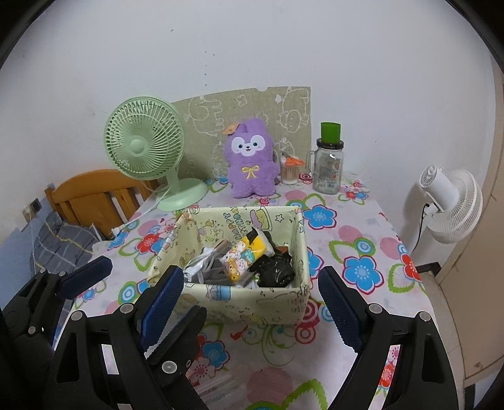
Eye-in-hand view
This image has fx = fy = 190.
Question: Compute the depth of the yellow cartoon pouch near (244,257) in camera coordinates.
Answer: around 25.7 cm

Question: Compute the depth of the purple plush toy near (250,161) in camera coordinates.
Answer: around 48.7 cm

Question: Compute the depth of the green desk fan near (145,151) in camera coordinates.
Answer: around 37.6 cm

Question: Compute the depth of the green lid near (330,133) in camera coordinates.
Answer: around 41.2 cm

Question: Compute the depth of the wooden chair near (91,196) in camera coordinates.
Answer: around 70.4 cm

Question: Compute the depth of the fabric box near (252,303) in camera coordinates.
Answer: around 20.1 cm

